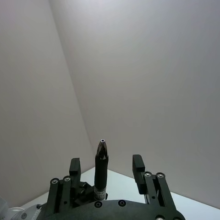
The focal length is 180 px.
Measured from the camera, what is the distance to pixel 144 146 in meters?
0.69

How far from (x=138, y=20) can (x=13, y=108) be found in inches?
24.26

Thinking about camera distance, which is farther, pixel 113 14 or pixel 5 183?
pixel 5 183

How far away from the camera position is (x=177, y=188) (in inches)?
24.70

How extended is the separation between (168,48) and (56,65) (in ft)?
1.91

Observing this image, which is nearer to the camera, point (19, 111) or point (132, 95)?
point (132, 95)

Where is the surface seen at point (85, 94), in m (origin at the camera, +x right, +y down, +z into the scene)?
(-0.123, -0.077, 0.902)

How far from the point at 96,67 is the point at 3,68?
394 millimetres

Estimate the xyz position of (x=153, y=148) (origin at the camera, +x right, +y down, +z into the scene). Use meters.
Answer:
(0.155, 0.140, 0.656)

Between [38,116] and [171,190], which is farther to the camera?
[38,116]

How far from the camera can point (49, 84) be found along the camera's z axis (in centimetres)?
86.4

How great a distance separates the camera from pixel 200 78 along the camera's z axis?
45.0 cm

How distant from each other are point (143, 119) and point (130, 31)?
0.29 meters

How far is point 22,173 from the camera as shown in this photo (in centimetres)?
79.9

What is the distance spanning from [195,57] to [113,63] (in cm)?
30.1

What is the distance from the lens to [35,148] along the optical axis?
829 mm

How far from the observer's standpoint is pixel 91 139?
1011 mm

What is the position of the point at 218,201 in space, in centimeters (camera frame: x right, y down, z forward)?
(30.9, 26.2, 52.3)

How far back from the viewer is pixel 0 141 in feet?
2.43

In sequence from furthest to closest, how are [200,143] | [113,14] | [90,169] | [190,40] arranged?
[90,169], [113,14], [200,143], [190,40]

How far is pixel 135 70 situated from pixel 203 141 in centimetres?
29.2

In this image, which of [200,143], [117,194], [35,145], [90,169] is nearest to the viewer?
[200,143]

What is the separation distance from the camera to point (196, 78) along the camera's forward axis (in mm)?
458
